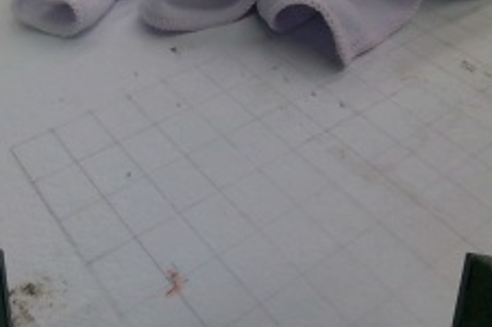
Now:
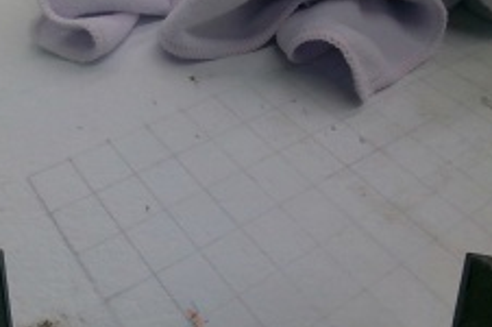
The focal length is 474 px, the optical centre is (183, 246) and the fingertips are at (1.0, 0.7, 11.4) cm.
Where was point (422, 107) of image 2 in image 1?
[401, 71]
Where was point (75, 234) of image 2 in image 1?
[57, 201]
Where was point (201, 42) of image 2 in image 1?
[181, 13]
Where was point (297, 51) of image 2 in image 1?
[278, 17]
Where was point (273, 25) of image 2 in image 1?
out of view
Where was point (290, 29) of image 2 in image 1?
out of view
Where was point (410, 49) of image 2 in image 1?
[389, 13]
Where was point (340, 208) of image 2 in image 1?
[319, 170]
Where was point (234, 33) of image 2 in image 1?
[214, 3]
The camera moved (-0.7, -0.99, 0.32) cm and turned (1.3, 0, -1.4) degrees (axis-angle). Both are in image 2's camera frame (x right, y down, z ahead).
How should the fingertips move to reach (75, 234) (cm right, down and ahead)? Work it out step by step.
Same point in image 1: (57, 201)
Lens distortion: small
Corrected for the turn = (57, 201) rotated by (-1.3, 0, 1.4) degrees = (58, 209)
Parallax in y = 209 − 234 = -25 px
Pixels from centre = 209 − 246 = -37 px
Depth = (focal length × move down − pixels from centre × move ahead) / parallax = (474 × (-0.99) − (-37) × 0.32) / (-25) = (-469.26 − (-11.84)) / (-25) = -457.42 / (-25) = 18.3 cm
Right of the camera = (x − centre x) × depth / focal length = (75 − 183) × 18.3 / 474 = -4.2 cm
Down from the camera = (y − centre y) × depth / focal length = (234 − 246) × 18.3 / 474 = -0.5 cm
Offset = (right, down, depth) − fingertips = (-4.2, -0.5, 18.3) − (1.0, 0.7, 11.4) = (-5.2, -1.2, 6.9) cm
If I closed now, would that point be between the fingertips? no
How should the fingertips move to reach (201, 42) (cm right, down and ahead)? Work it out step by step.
Same point in image 1: (181, 13)
Lens distortion: small
Corrected for the turn = (181, 13) rotated by (-1.3, 0, 1.4) degrees = (187, 26)
Parallax in y = 26 − 42 = -16 px
Pixels from centre = 26 − 246 = -220 px
Depth = (focal length × move down − pixels from centre × move ahead) / parallax = (474 × (-0.99) − (-220) × 0.32) / (-16) = (-469.26 − (-70.4)) / (-16) = -398.86 / (-16) = 24.9 cm
Right of the camera = (x − centre x) × depth / focal length = (201 − 183) × 24.9 / 474 = 0.9 cm
Down from the camera = (y − centre y) × depth / focal length = (42 − 246) × 24.9 / 474 = -10.7 cm
Offset = (right, down, depth) − fingertips = (0.9, -10.7, 24.9) − (1.0, 0.7, 11.4) = (-0.1, -11.4, 13.5) cm
If I closed now, would that point be between the fingertips? no
